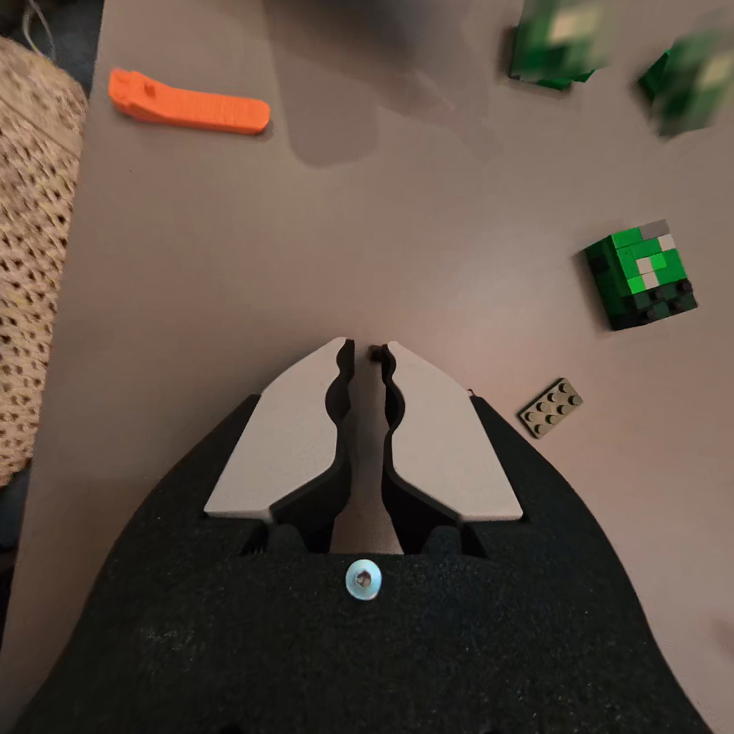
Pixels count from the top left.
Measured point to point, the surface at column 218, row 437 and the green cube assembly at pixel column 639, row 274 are 200 millimetres apart.
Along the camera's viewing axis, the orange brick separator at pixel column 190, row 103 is 153 millimetres out.
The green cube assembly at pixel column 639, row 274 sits 153 millimetres from the camera.
